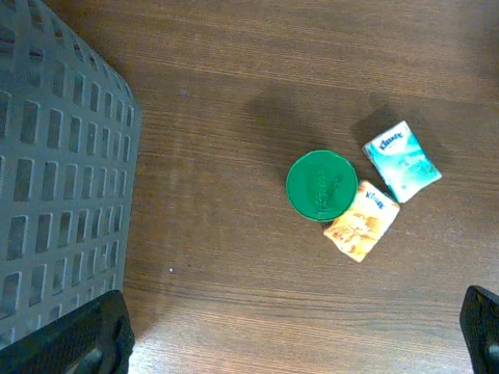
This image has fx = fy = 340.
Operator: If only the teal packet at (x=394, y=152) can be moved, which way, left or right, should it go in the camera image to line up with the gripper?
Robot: left
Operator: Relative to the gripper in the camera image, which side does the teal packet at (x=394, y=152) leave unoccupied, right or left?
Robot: left
